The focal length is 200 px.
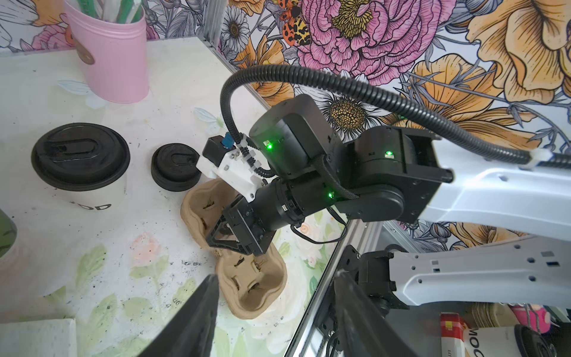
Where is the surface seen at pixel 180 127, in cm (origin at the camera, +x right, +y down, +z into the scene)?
(-22.2, -9.3, 45.6)

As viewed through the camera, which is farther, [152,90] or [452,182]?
[152,90]

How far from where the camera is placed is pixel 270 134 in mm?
183

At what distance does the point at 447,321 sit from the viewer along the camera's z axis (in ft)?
1.665

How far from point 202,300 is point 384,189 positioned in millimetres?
155

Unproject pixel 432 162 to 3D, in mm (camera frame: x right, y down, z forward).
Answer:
(136, -8, 177)

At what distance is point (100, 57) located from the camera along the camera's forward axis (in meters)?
0.341

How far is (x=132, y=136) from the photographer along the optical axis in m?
0.398

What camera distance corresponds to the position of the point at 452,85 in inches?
16.64

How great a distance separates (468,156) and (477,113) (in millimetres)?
366

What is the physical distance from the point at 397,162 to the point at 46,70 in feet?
2.017

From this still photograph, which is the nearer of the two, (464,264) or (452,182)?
(452,182)

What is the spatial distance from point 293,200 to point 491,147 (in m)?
0.173

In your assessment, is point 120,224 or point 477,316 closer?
point 120,224

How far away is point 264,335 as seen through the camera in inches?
13.33

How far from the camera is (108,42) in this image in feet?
1.068

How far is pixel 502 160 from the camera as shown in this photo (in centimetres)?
15.9
